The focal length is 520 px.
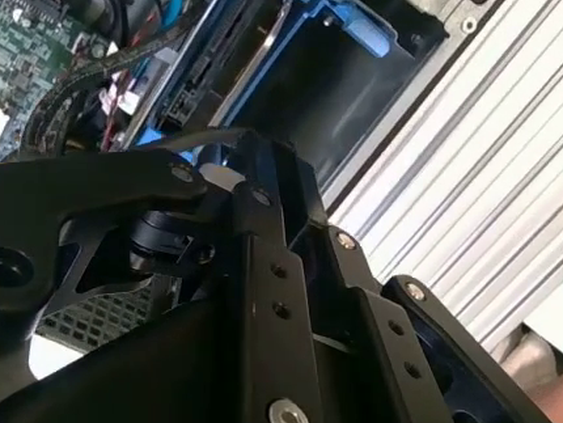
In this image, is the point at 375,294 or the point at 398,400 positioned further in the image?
the point at 375,294

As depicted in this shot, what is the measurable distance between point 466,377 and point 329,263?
0.04m

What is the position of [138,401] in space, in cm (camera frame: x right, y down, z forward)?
(-1.9, 2.5, 6.8)

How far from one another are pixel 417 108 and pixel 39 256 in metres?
0.14

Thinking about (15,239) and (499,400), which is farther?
(499,400)

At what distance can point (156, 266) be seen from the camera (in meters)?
0.11

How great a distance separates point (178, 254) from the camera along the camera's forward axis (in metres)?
0.11

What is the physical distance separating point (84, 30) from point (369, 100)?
18.2 cm

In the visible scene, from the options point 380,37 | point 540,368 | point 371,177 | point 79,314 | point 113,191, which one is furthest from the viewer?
point 540,368

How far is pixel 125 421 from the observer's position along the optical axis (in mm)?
65

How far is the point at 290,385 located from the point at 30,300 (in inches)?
1.45

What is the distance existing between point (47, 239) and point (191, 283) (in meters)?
0.04

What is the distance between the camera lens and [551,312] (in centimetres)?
59.1

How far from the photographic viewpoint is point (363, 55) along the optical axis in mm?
228

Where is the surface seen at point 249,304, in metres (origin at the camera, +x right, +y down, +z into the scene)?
(-0.005, 0.015, 0.083)

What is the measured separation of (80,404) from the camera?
0.06 m

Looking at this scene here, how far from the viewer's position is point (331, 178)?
19.1cm

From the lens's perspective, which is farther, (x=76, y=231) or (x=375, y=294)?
(x=375, y=294)

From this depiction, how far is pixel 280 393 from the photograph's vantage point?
2.76 inches

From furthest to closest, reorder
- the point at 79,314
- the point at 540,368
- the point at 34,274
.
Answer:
the point at 540,368, the point at 79,314, the point at 34,274

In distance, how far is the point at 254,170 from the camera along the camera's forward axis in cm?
14.0

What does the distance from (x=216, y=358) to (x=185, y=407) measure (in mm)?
11

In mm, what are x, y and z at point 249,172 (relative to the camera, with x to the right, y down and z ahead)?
(-9, -11, 141)
